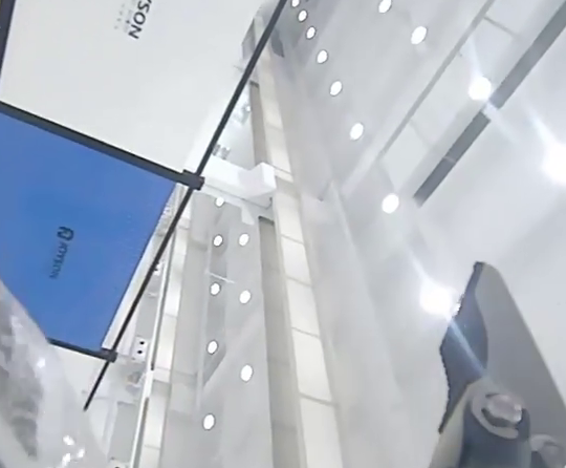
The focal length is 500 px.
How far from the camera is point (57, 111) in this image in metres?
2.24

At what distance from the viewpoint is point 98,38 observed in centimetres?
207.3

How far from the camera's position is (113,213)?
8.460 feet

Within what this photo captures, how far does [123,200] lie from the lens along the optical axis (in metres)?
2.54

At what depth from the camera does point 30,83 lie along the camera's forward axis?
215.8 centimetres

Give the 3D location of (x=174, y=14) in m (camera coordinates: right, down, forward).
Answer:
(-0.446, -0.912, 2.044)

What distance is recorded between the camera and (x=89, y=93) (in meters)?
2.21

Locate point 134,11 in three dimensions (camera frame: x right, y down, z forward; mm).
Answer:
(-610, -926, 2022)

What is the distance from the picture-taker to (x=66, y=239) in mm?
2661

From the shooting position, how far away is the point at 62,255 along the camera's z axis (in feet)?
8.91

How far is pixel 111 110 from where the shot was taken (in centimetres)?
226.2

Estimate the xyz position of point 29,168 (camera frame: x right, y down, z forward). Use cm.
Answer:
(-127.2, -33.4, 240.0)
